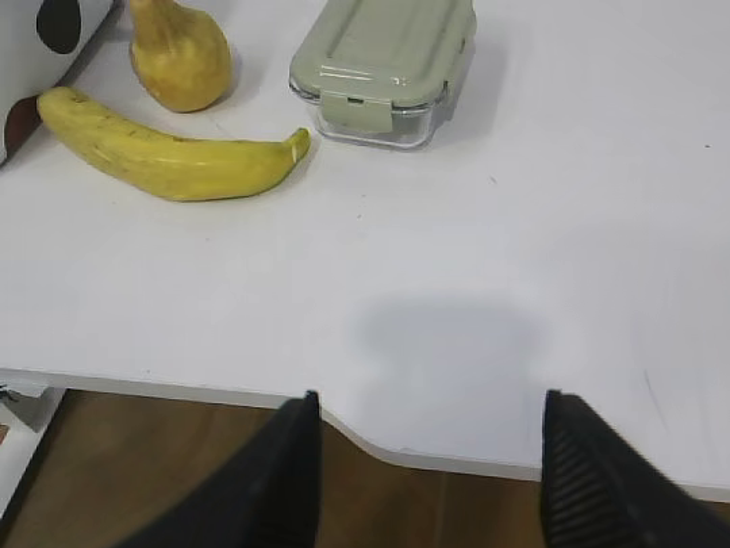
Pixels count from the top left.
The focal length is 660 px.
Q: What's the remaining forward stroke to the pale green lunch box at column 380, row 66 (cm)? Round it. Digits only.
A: 34
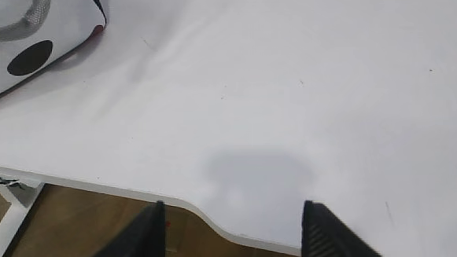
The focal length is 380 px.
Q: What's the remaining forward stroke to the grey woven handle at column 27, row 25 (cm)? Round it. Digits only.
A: 26
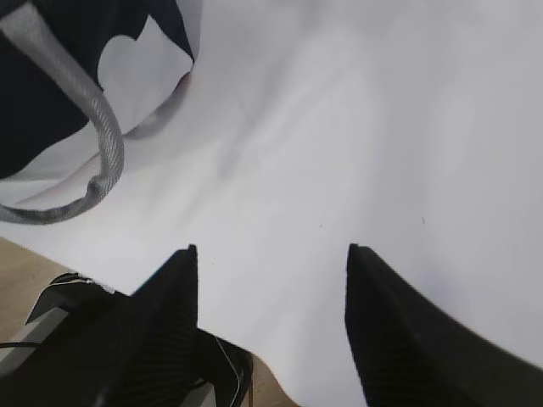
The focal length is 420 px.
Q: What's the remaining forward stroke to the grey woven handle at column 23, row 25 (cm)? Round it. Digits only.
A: 12
